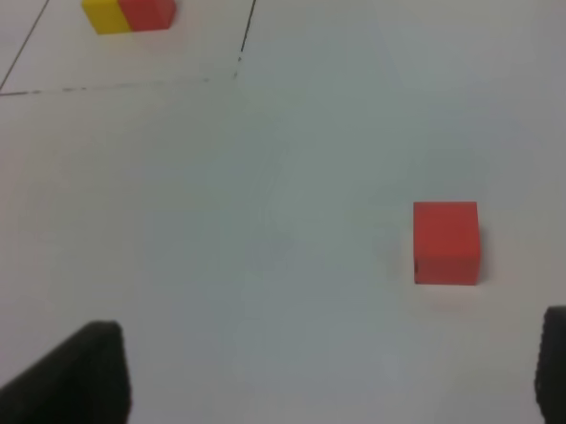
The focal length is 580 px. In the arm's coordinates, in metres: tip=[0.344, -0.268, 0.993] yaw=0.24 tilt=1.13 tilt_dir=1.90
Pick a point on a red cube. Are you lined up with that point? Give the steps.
Red cube: pixel (446, 241)
Spot straight below the gripper: below the picture
Error right in the picture ≈ 0.056 m
Error up in the picture ≈ 0.154 m
Picture right, in the arm's axes = (cos(yaw), sin(yaw)) = (cos(0.24), sin(0.24)) = (0.971, 0.238)
Picture up, in the arm's axes = (-sin(yaw), cos(yaw)) = (-0.238, 0.971)
Move = error right * picture right + error up * picture up = 0.056 * (0.971, 0.238) + 0.154 * (-0.238, 0.971) = (0.018, 0.163) m
Target = tip + move = (0.344, -0.268) + (0.018, 0.163) = (0.362, -0.105) m
Length of the move = sqrt(0.018^2 + 0.163^2) = 0.164 m
Lined up (within 0.02 m)? 0.164 >= 0.02, so no
